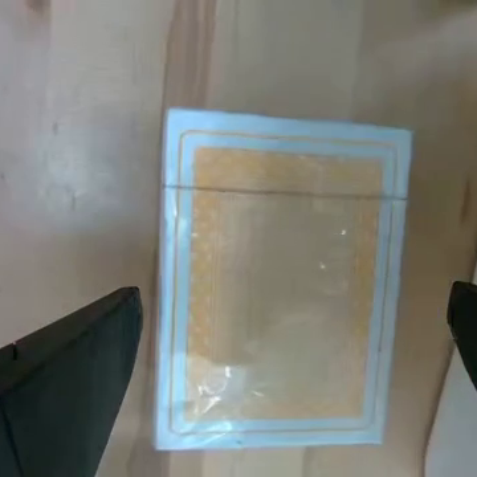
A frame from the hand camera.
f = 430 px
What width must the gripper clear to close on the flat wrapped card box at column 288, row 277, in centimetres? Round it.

approx. 7 cm

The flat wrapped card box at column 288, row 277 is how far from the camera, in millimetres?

approx. 120 mm

